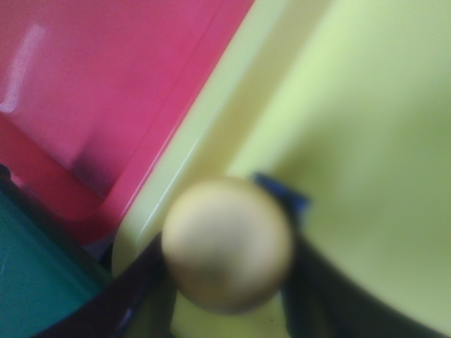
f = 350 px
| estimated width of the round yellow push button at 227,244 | 4 cm |
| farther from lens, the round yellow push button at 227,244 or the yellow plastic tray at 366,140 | The yellow plastic tray |
